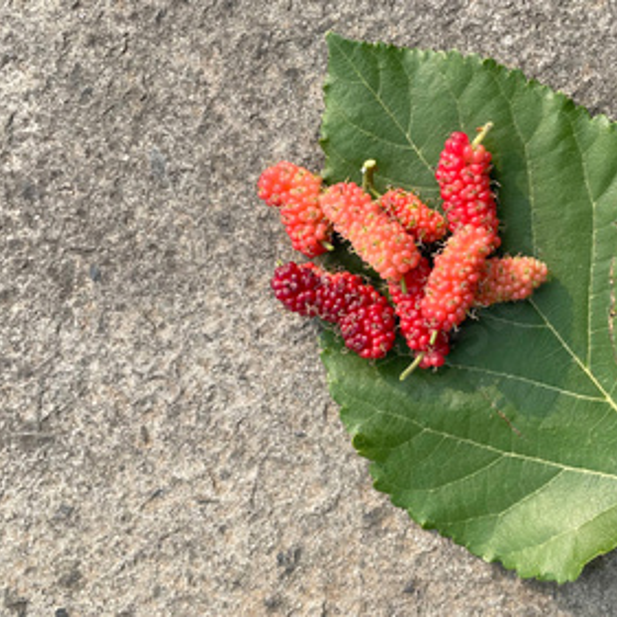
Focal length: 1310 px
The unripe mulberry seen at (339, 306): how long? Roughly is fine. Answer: 1 inch
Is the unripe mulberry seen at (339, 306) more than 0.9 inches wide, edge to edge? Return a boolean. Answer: false
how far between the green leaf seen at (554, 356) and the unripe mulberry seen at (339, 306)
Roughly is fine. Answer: 2 inches
